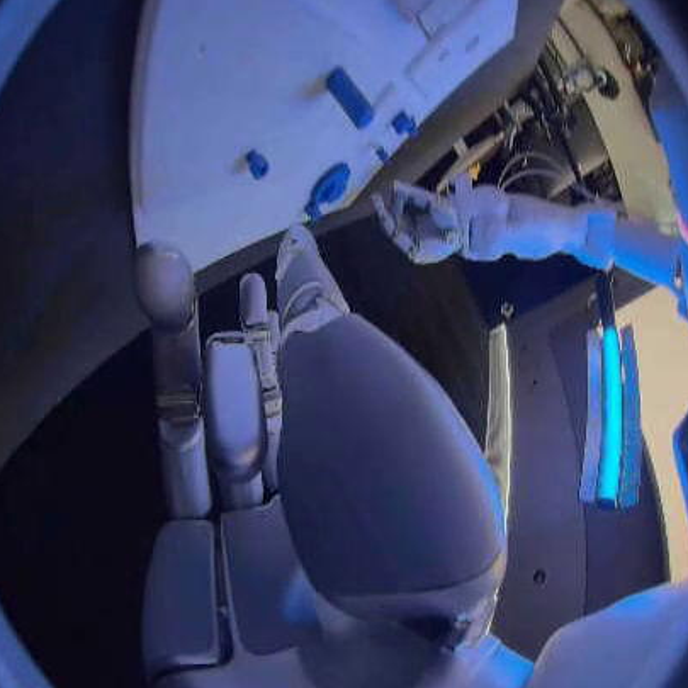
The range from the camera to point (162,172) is 9.4 centimetres.
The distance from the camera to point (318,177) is 25.6 centimetres.
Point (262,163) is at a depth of 13.6 centimetres.
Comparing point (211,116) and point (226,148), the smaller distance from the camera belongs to point (211,116).
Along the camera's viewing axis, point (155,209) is 10.9 centimetres out.
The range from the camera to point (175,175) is 10.4 centimetres.
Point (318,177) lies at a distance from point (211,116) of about 18.1 centimetres.
